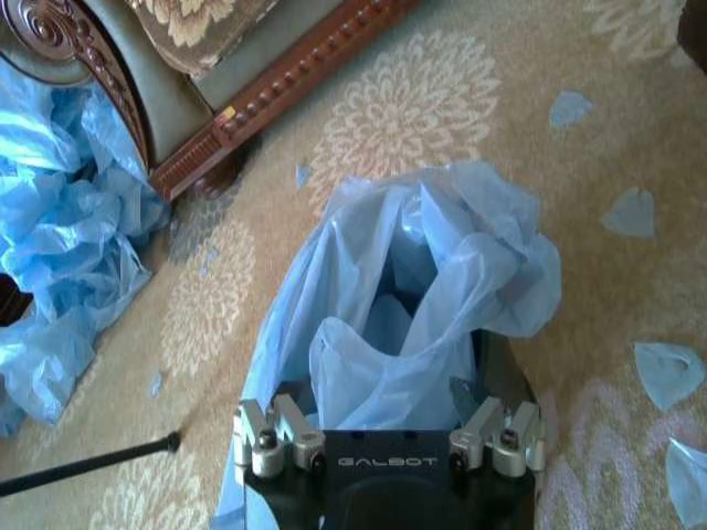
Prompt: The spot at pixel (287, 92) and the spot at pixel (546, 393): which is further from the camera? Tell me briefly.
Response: The more distant is the spot at pixel (287, 92).

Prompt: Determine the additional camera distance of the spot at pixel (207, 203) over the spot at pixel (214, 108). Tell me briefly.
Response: 20.0 centimeters farther.

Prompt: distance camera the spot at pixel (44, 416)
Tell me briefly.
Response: About 105.2 centimeters from the camera.

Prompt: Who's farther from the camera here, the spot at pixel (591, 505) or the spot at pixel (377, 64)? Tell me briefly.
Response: The spot at pixel (377, 64), by depth.

